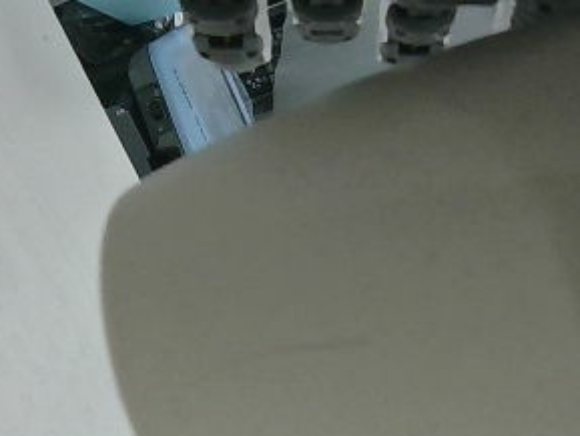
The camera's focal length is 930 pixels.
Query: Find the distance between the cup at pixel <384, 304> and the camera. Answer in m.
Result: It's 0.109 m away.
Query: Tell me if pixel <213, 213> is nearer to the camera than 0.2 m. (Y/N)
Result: Y
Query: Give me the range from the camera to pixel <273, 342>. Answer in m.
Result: It's roughly 0.116 m from the lens.
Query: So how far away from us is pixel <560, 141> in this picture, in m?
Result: Estimated at 0.104 m.
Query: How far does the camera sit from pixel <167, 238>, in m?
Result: It's 0.127 m away.
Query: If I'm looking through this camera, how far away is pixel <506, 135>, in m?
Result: Roughly 0.107 m from the viewpoint.
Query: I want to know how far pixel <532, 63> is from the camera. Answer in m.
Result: Roughly 0.111 m.
